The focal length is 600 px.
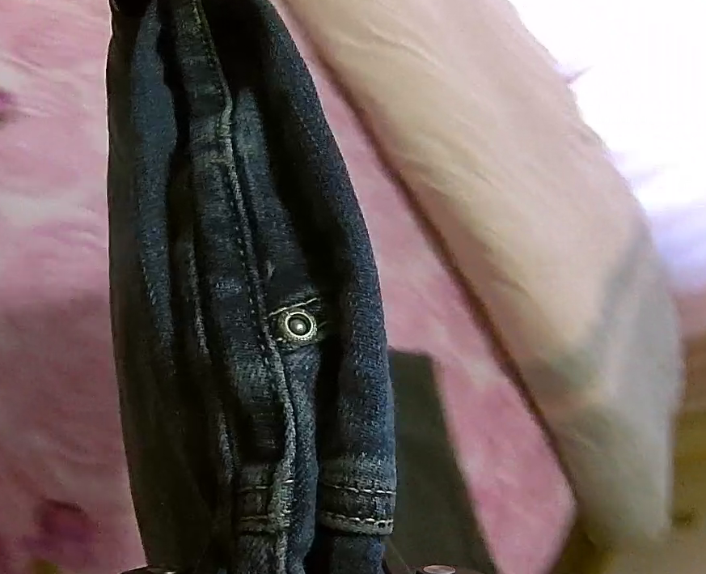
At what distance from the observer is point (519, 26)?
1.284 metres

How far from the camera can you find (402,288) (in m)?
0.756

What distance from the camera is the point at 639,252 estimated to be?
1238 mm

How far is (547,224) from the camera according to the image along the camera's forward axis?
3.003 ft

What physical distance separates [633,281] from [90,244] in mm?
1020

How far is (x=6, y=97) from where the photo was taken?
47.9 centimetres

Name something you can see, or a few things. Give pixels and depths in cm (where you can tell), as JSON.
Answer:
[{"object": "metal button", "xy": [300, 325]}, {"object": "pale pillow", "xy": [506, 180], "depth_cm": 87.6}]

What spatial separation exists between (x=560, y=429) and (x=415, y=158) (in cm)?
46.2

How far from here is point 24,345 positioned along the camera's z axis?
1.356ft

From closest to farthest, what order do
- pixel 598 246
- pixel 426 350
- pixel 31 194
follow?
1. pixel 31 194
2. pixel 426 350
3. pixel 598 246

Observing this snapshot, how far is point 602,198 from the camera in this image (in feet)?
3.870

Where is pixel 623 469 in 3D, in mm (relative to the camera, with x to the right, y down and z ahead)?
(447, 277, 876)

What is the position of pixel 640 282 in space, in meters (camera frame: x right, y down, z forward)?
(0.605, -0.028, 1.163)

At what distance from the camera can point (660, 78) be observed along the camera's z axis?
1.494m

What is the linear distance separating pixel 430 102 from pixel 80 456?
0.669 meters

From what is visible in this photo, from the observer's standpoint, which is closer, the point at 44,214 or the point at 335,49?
the point at 44,214

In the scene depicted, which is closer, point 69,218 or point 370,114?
point 69,218

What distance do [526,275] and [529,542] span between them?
1.254 feet
